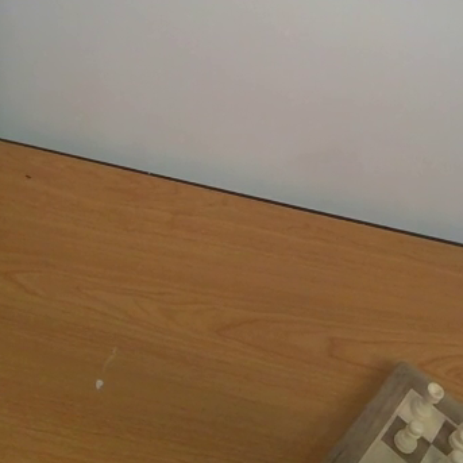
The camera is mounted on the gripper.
How far is the chessboard near (366,452) from where the fingertips are in cm? 36.6
Which way should you move, and how far in each direction, so you point directly at the pawn near (405,439) in cm? Positive means right and up. 13.0, -29.0
Tell me the along-axis distance from the gripper's tips to the pawn near (405,439). Use cm. 20.2
